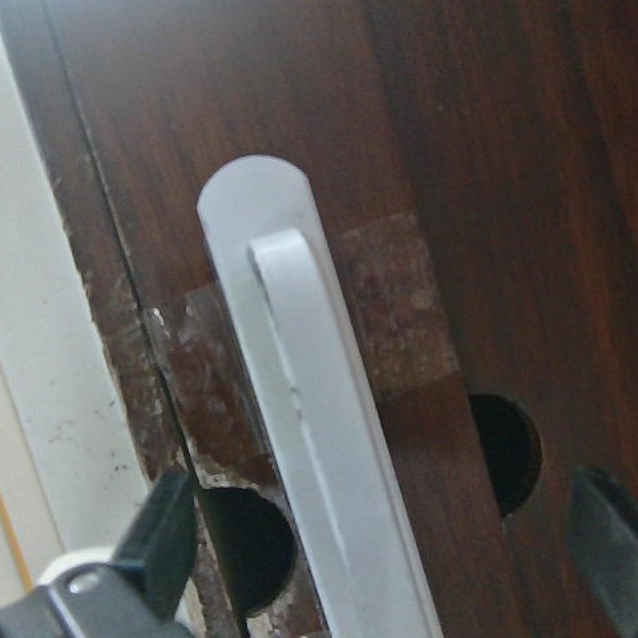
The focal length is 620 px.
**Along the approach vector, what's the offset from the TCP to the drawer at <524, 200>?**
43 mm or so.

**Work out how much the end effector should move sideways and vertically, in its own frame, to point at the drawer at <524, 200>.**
It's 44 mm right and 67 mm up.

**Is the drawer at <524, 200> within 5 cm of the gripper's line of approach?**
No.

